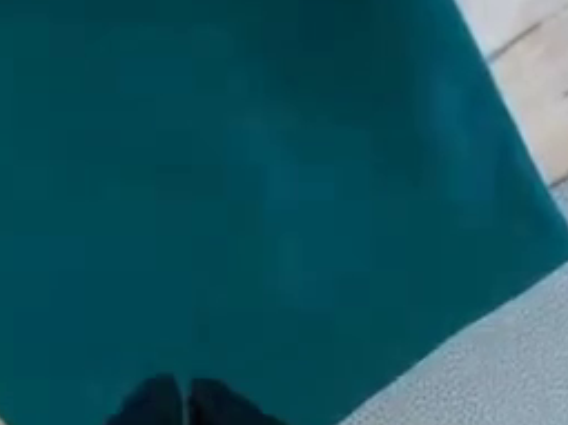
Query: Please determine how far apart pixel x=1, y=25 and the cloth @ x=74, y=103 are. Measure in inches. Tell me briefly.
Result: 0.9 inches or so.
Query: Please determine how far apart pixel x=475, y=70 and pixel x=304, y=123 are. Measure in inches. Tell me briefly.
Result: 1.7 inches or so.
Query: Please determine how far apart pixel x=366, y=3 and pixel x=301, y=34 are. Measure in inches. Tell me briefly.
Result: 0.7 inches or so.
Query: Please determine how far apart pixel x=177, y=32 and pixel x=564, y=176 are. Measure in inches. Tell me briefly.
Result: 3.9 inches or so.
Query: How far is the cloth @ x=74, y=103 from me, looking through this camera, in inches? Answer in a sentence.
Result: It's roughly 5.8 inches from the lens.
